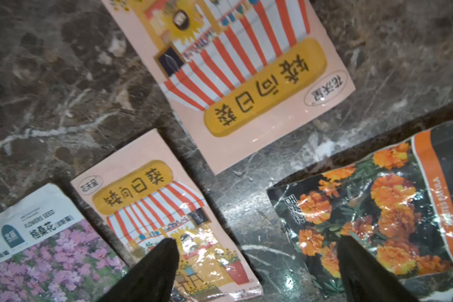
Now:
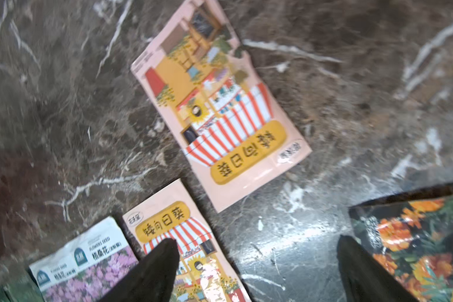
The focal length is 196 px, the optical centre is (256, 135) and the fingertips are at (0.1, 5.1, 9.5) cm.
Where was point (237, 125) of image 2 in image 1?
[249, 45]
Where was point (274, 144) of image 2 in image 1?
[305, 76]
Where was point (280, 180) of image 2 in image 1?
[304, 130]
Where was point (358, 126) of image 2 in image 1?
[428, 53]
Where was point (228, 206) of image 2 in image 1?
[229, 166]
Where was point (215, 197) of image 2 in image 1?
[211, 154]
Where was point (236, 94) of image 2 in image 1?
out of view
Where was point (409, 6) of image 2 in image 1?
out of view
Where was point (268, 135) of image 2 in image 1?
[298, 63]
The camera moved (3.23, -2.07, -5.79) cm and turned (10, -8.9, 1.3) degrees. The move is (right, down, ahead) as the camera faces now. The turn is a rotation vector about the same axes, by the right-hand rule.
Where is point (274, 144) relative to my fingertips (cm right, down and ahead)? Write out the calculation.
In image 1: (305, 76)
Lens distortion: small
Without the rotation = (305, 76) rotated by (-10, 8.9, -1.3) degrees = (335, 108)
Shift in x = 335 - 274 = 61 px
Pixels from centre = 335 - 256 = 79 px
Depth = (focal length * move right - pixels from centre * move ahead) / shift = (196 * 3.23 - 79 * (-5.79)) / 61 = (633.08 - (-457.41)) / 61 = 1090.49 / 61 = 17.9 cm
Right of the camera = (x - centre x) * depth / focal length = (274 - 256) * 17.9 / 196 = 1.6 cm
Down from the camera = (y - centre y) * depth / focal length = (144 - 135) * 17.9 / 196 = 0.8 cm
From the fingertips = (right, down, depth) - fingertips = (1.6, 0.8, 17.9) - (0.1, 5.1, 9.5) = (1.5, -4.3, 8.4) cm
Between the fingers? no
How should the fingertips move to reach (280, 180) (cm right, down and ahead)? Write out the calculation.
In image 1: (304, 130)
Lens distortion: small
Without the rotation = (304, 130) rotated by (-10, 8.9, -1.3) degrees = (339, 164)
Shift in x = 339 - 280 = 59 px
Pixels from centre = 339 - 256 = 83 px
Depth = (focal length * move right - pixels from centre * move ahead) / shift = (196 * 3.23 - 83 * (-5.79)) / 59 = (633.08 - (-480.57)) / 59 = 1113.65 / 59 = 18.9 cm
Right of the camera ~ 2.2 cm
Down from the camera ~ 4.0 cm
From the fingertips = (right, down, depth) - fingertips = (2.2, 4.0, 18.9) - (0.1, 5.1, 9.5) = (2.1, -1.1, 9.4) cm
Between the fingers? no
